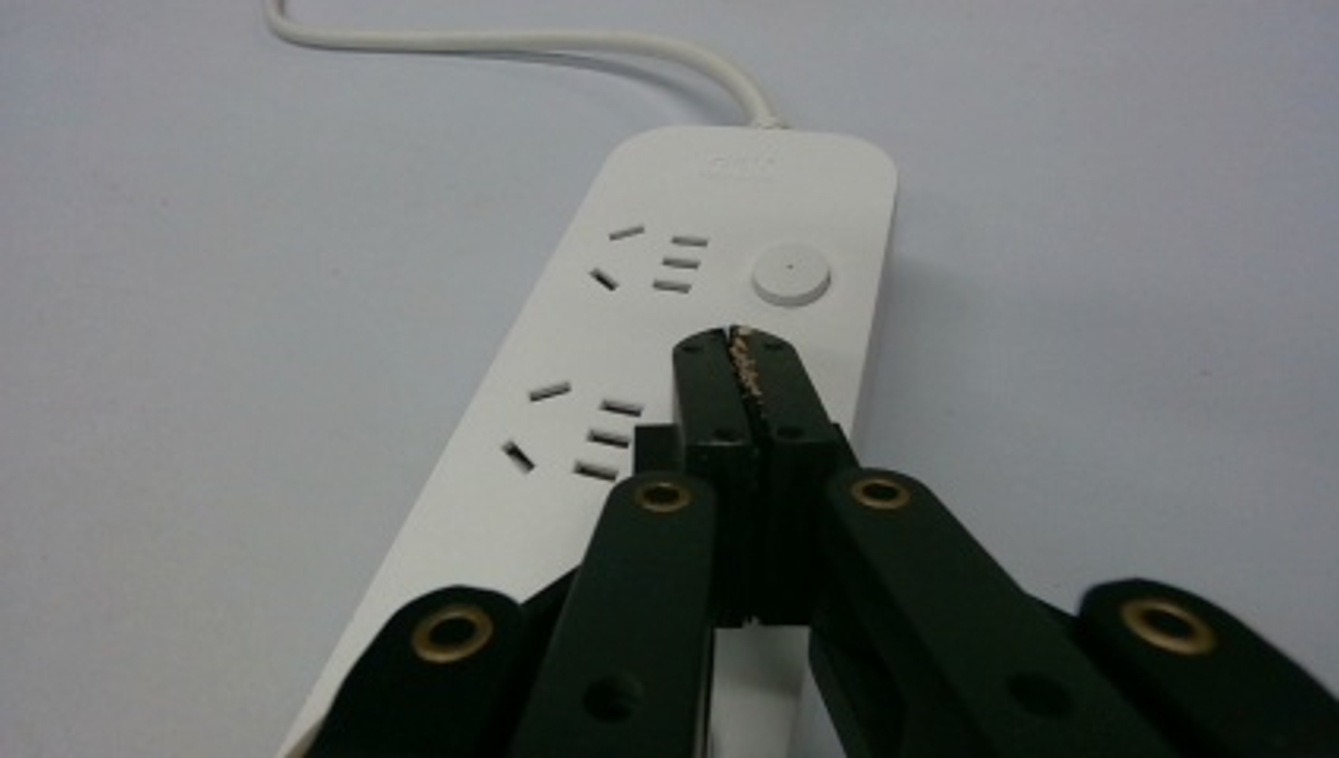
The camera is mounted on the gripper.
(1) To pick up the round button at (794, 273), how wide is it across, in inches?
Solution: ~0.5 in
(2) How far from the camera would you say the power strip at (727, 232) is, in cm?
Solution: ~14.1 cm
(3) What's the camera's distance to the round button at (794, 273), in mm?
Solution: ~128 mm
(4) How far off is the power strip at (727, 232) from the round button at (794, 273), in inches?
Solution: ~0.8 in
